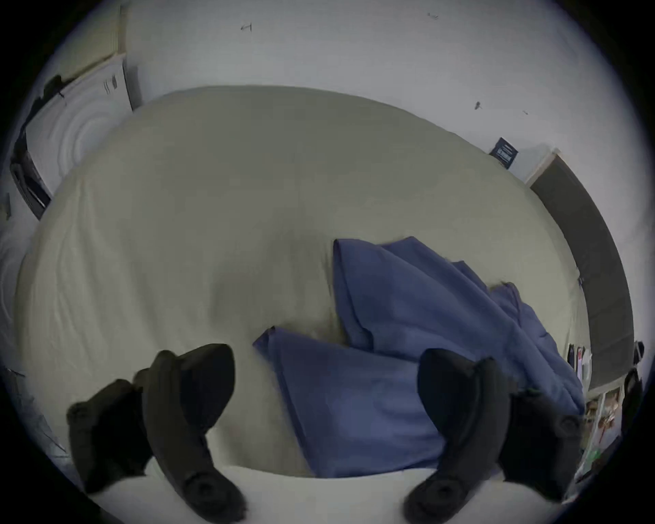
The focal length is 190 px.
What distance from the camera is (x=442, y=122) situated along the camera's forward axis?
1.728ft
